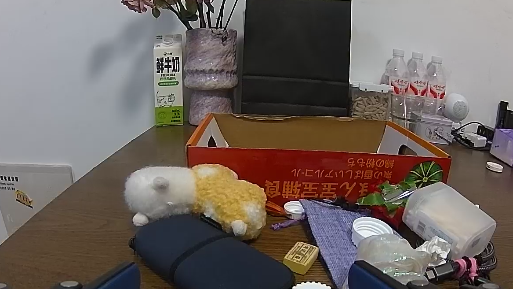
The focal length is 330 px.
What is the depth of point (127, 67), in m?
0.860
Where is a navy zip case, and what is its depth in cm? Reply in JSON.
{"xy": [217, 267], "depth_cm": 23.3}
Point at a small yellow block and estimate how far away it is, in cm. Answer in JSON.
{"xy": [300, 252], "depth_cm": 27.7}
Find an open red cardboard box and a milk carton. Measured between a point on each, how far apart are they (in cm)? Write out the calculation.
Open red cardboard box: pixel (318, 170), depth ~ 36.4 cm
Milk carton: pixel (169, 82), depth ~ 77.1 cm
Gap across the image ~ 35.7 cm
Depth gap = 77.1 - 36.4 = 40.7 cm
Total distance = sqrt(gap across the image**2 + depth gap**2) = sqrt(35.7**2 + 40.7**2) = 54.1 cm
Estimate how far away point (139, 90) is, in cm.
88.2
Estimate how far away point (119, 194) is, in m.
0.412
